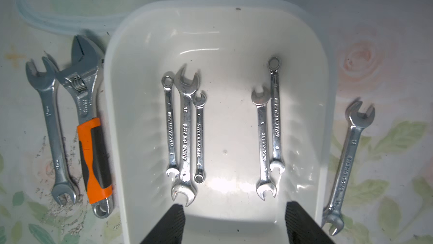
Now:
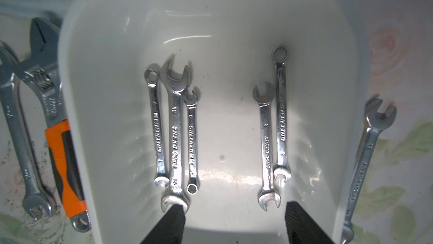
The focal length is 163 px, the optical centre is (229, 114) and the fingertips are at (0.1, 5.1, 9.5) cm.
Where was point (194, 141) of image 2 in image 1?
[201, 137]
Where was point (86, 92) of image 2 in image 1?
[121, 93]
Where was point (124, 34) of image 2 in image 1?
[149, 48]
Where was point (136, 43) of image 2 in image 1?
[156, 55]
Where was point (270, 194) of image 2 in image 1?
[267, 184]
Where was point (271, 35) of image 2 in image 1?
[265, 48]
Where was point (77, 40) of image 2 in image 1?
[119, 53]
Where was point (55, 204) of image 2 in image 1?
[79, 193]
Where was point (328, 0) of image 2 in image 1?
[302, 24]
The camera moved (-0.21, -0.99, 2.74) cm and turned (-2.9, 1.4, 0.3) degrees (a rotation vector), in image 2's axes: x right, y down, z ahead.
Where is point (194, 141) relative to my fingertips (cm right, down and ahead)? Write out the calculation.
In image 1: (201, 137)
Lens distortion: small
Without the rotation = (201, 137) rotated by (2.9, -1.4, -0.3) degrees = (197, 129)
Disparity in y = 129 − 141 = -12 px
Pixels from centre = 129 − 114 = 15 px
Depth = (focal length × move down − pixels from centre × move ahead) ÷ disparity = (163 × (-0.99) − 15 × 2.74) ÷ (-12) = (-161.37 − 41.1) ÷ (-12) = -202.47 ÷ (-12) = 16.9 cm
Right of the camera ≈ -3.6 cm
Down from the camera ≈ 2.6 cm
From the fingertips = (right, down, depth) − fingertips = (-3.6, 2.6, 16.9) − (0.1, 5.1, 9.5) = (-3.7, -2.5, 7.4) cm
Between the fingers? no
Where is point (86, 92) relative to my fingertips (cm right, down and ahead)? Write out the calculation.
In image 1: (121, 93)
Lens distortion: small
Without the rotation = (121, 93) rotated by (2.9, -1.4, -0.3) degrees = (114, 85)
Disparity in x = 114 − 86 = 28 px
Pixels from centre = 114 − 229 = -115 px
Depth = (focal length × move right − pixels from centre × move ahead) ÷ disparity = (163 × (-0.21) − (-115) × 2.74) ÷ 28 = (-34.23 − (-315.1)) ÷ 28 = 280.87 ÷ 28 = 10.0 cm
Right of the camera ≈ -8.8 cm
Down from the camera ≈ -1.2 cm
From the fingertips = (right, down, depth) − fingertips = (-8.8, -1.2, 10.0) − (0.1, 5.1, 9.5) = (-8.9, -6.3, 0.5) cm
Between the fingers? no
